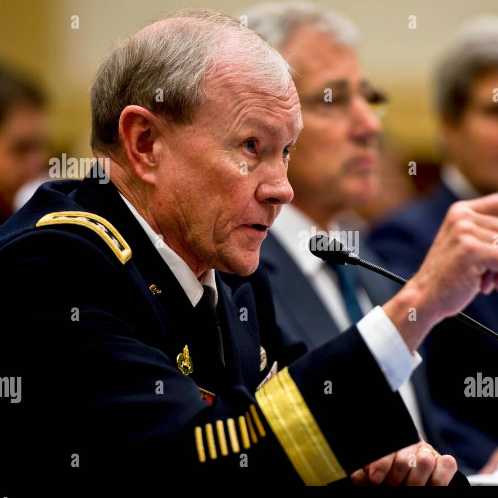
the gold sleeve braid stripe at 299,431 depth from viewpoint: 5.6 feet.
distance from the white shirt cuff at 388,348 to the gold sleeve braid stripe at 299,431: 0.5 feet.
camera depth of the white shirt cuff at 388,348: 5.8 feet.
